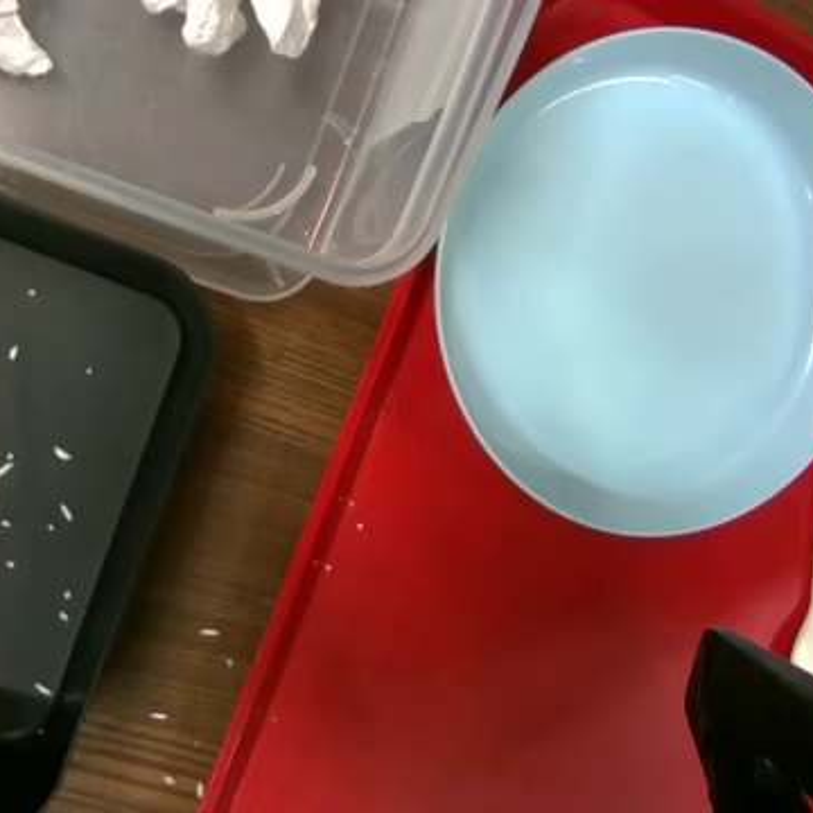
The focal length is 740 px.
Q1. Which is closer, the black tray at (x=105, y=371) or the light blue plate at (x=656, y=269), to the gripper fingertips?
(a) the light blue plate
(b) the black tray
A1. b

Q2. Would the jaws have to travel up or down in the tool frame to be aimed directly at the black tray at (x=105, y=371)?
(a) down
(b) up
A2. a

